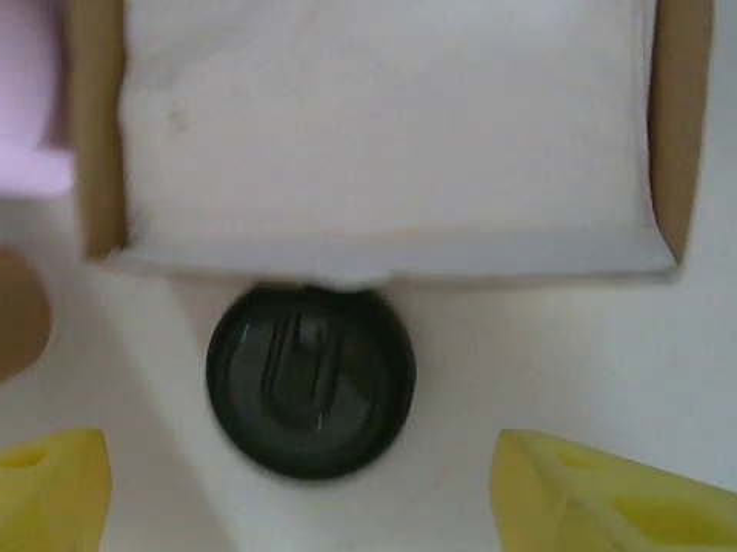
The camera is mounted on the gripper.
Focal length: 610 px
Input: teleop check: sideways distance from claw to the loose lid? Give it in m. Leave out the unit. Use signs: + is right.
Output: 0.005
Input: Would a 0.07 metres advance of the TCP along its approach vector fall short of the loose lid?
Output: yes
